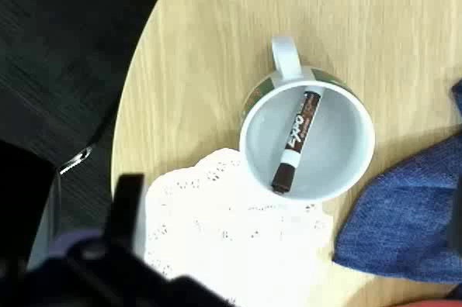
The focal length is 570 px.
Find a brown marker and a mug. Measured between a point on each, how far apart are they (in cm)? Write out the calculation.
Brown marker: pixel (311, 97), depth ≈ 53.4 cm
Mug: pixel (338, 147), depth ≈ 55.9 cm
Offset in the image plane ≈ 5.8 cm
Depth offset = 55.9 − 53.4 = 2.5 cm
Distance = √(offset in the image plane² + depth offset²) = √(5.8² + 2.5²) = 6.3 cm
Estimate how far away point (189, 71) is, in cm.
57.5
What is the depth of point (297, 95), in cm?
56.5
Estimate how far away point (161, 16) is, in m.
0.56
